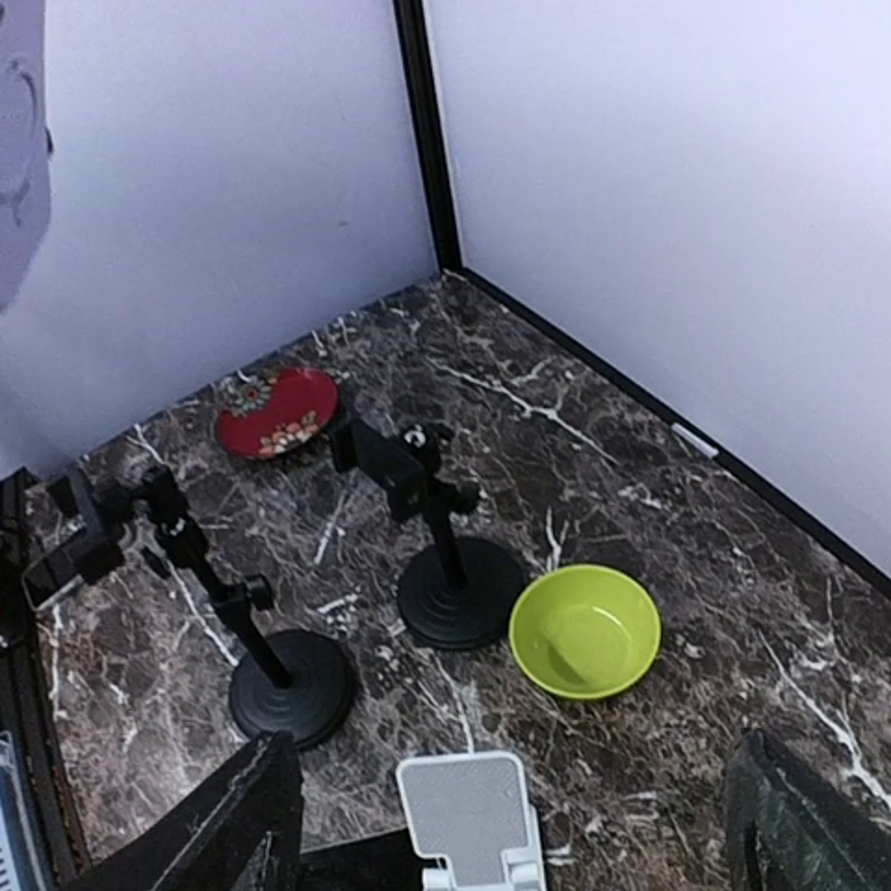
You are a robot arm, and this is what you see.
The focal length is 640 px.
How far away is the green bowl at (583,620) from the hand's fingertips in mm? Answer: 426 millimeters
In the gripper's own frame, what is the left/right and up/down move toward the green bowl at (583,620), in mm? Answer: right: 59 millimeters, then down: 258 millimeters
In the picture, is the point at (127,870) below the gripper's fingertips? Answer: yes
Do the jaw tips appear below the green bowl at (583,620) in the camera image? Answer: yes
